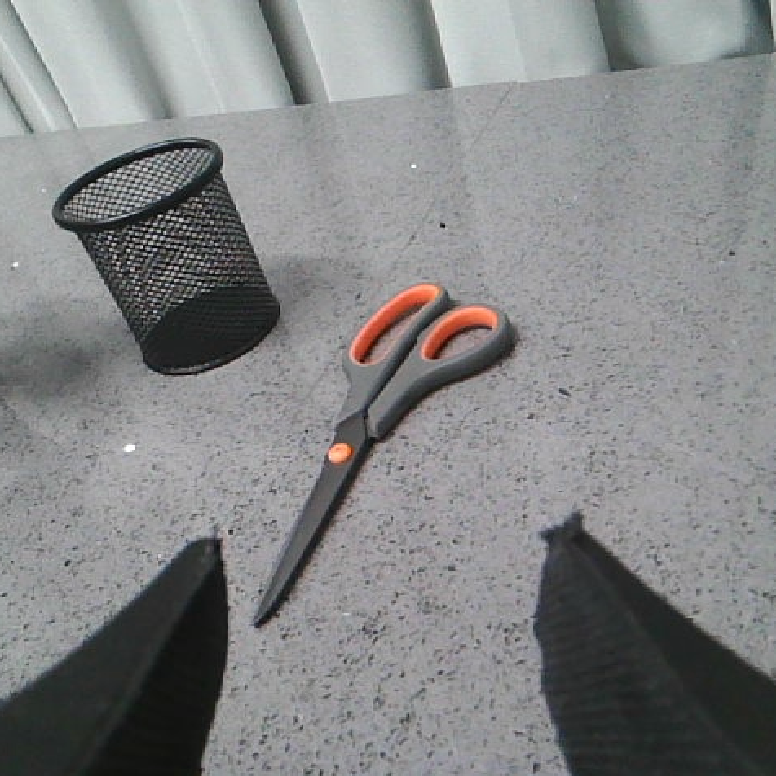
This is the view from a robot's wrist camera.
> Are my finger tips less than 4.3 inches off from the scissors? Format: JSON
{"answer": false}
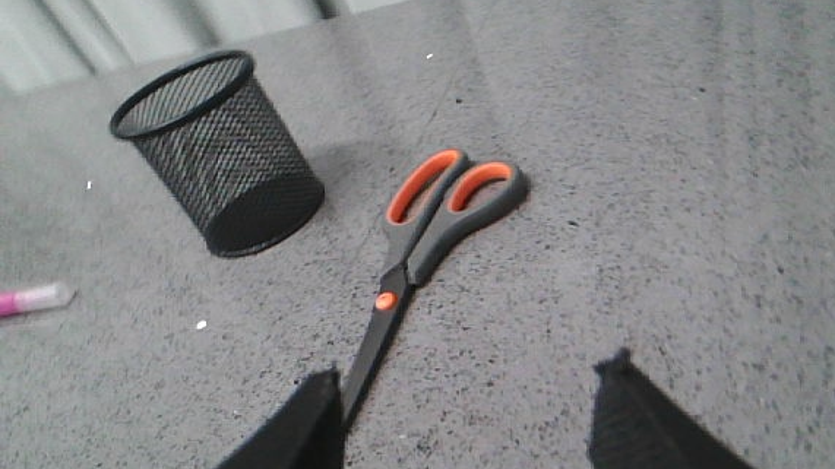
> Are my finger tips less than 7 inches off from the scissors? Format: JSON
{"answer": false}
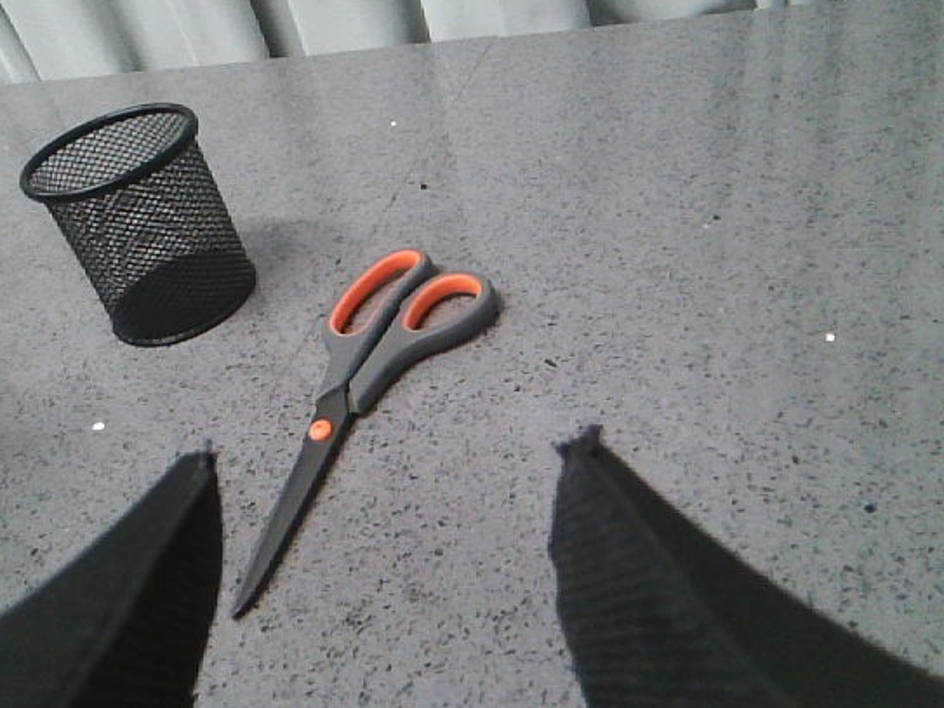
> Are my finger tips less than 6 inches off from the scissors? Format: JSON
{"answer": false}
